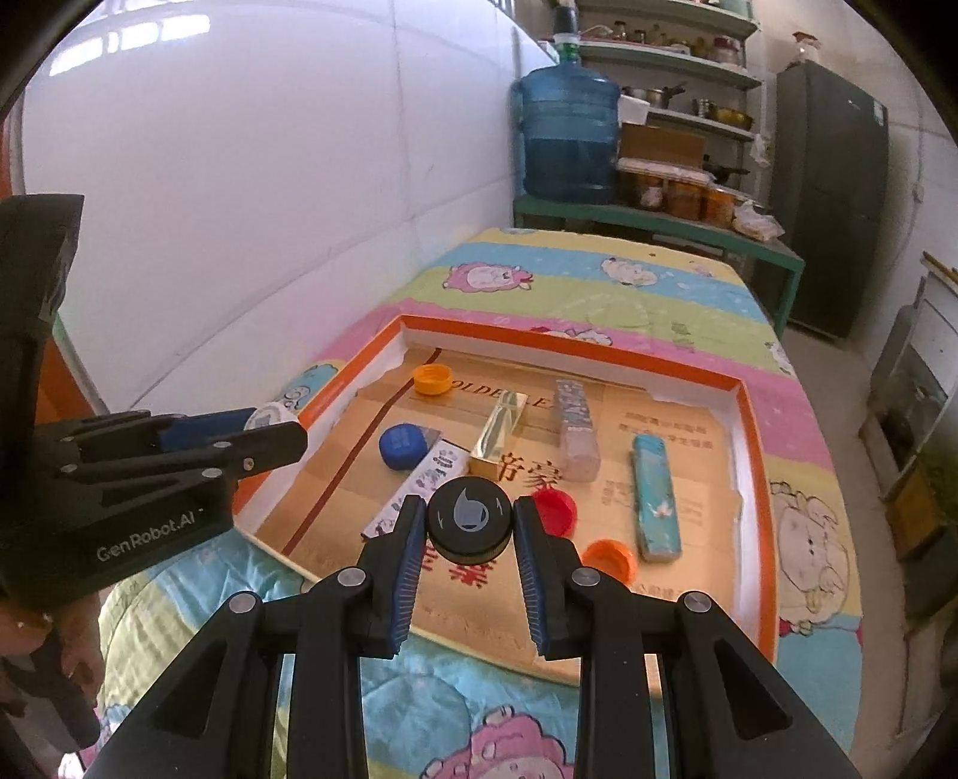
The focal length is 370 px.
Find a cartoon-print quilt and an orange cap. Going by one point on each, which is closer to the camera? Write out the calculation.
Cartoon-print quilt: at (443, 715), depth: about 12.4 cm
Orange cap: at (430, 380), depth: about 28.2 cm
Depths: 12.4 < 28.2
Answer: cartoon-print quilt
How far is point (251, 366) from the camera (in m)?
0.287
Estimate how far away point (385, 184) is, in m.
0.394
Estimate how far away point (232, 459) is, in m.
0.110
